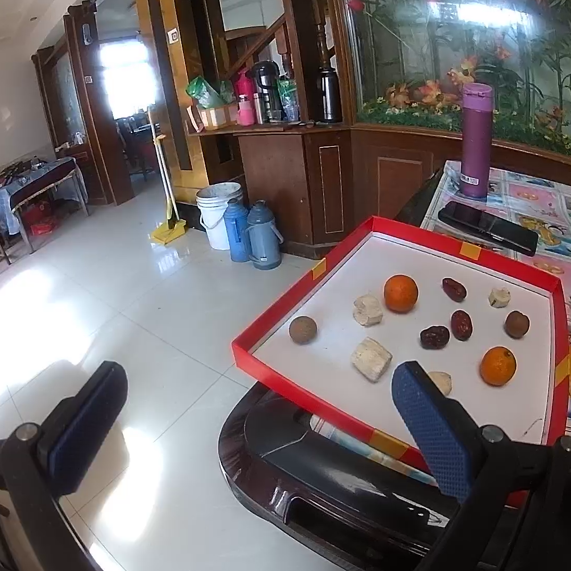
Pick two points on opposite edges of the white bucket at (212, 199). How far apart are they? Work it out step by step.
Real size ≈ 38.6 cm
Edge pixels: (208, 240), (221, 182)
Apparent size = sqrt((221 - 208)^2 + (240 - 182)^2) = 59 px
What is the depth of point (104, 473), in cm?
88.2
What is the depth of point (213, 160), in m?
2.09
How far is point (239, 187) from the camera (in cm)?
195.0
